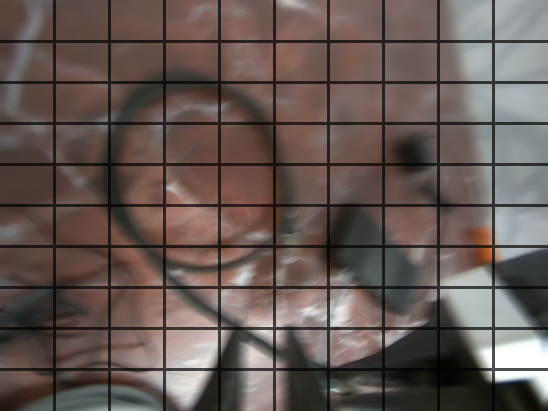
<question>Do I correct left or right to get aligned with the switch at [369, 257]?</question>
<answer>right</answer>
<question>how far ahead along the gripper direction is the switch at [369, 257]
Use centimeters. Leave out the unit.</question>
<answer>15.0</answer>
